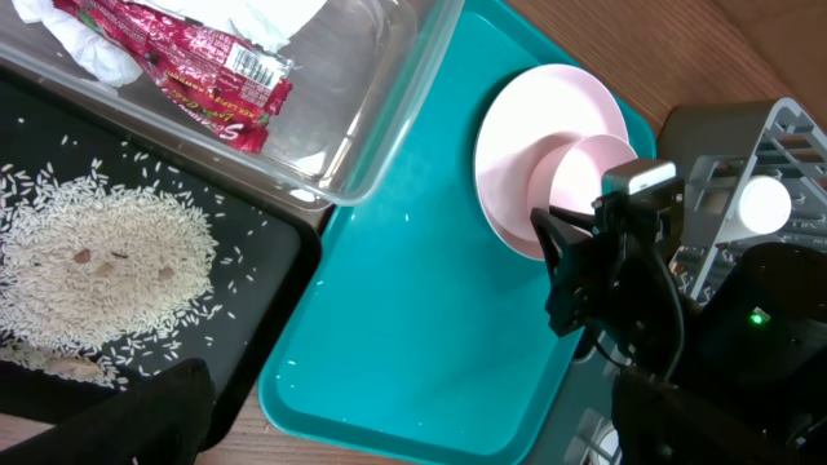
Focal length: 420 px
What about the shallow black tray seen at (41,398), within 70 cm of the jaw tips? -> Yes.
The red wrapper sits on which side of the fingers, left or right? -> left
How far is the fingertip position from the teal tray seen at (411,375)? [centimeters] A rough figure will do. -> 32
Q: Based on the wrist camera image, which vertical direction must the end effector shift to point directly at the red wrapper? -> up
Question for the scene: gripper goes 10 cm ahead in its facing direction — is the red wrapper still beyond it? -> Yes.
